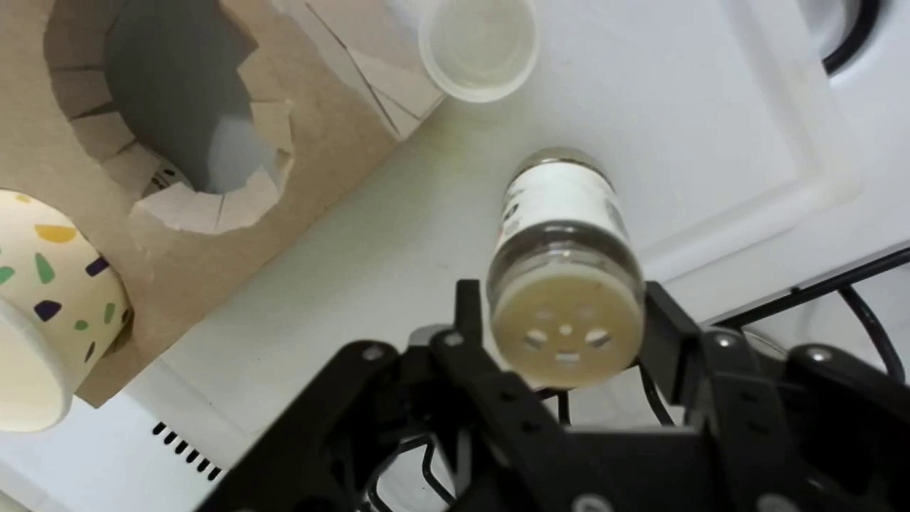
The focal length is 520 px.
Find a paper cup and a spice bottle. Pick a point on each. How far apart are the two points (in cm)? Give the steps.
Paper cup: pixel (67, 284), depth: about 18.4 cm
Spice bottle: pixel (566, 267), depth: about 14.1 cm
Difference in the image plane: about 16.7 cm
Depth difference = 18.4 - 14.1 = 4.3 cm
Straight-line distance = sqrt(difference in the image plane^2 + depth difference^2) = sqrt(16.7^2 + 4.3^2) = 17.2 cm
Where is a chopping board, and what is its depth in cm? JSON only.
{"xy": [398, 242], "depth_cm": 26.4}
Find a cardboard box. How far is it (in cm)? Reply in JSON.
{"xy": [312, 185], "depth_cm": 17.3}
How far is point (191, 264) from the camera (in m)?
0.196
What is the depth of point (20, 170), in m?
0.184
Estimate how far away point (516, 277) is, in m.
0.149
